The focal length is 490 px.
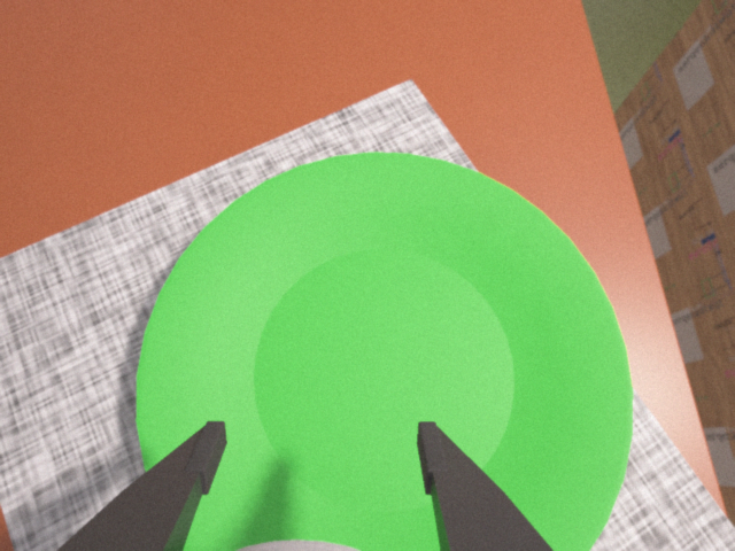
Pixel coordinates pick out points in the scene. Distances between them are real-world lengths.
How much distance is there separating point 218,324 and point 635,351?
0.220m

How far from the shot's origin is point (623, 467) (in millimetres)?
217

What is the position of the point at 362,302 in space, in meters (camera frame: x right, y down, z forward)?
(-0.003, 0.014, 0.261)

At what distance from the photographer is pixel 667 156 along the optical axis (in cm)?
77.9

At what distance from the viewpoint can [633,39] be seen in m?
1.400

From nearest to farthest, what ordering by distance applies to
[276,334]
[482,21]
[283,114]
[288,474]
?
[288,474] < [276,334] < [283,114] < [482,21]

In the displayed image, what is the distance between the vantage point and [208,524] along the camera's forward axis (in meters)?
0.208

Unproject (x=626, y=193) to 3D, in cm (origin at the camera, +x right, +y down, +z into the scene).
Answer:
(15.6, -5.0, 29.3)

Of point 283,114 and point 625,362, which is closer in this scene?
point 625,362

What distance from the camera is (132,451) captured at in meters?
0.236

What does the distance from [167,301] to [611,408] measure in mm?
218

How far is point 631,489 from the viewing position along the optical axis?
0.237 metres

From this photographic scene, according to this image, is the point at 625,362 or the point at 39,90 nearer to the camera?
the point at 625,362

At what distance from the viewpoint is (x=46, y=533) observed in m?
0.223

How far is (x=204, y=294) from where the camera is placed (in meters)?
0.246

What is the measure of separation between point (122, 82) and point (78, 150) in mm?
55

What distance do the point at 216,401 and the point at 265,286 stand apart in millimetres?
63
